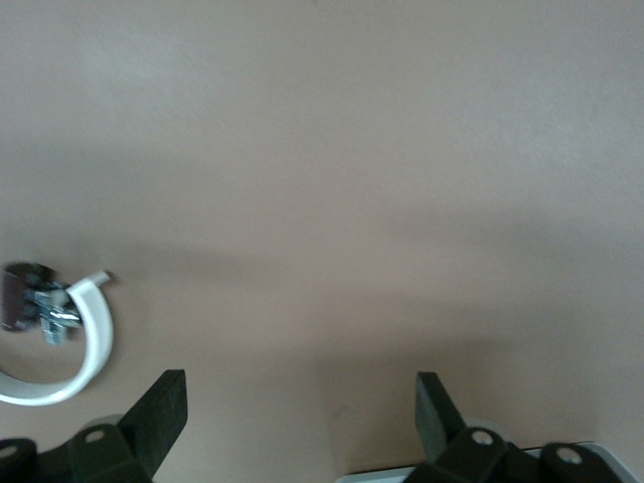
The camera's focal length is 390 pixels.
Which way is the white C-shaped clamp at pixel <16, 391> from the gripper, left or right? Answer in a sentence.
To grasp the white C-shaped clamp at pixel <16, 391>, the jaws have to slide left.

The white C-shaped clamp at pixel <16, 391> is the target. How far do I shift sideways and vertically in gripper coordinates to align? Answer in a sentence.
The sideways and vertical offset from the gripper's axis to the white C-shaped clamp at pixel <16, 391> is 302 mm to the left and 105 mm down.

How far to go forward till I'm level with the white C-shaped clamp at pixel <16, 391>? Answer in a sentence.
Along where the gripper points, the separation between its tips and the white C-shaped clamp at pixel <16, 391> is 219 mm.

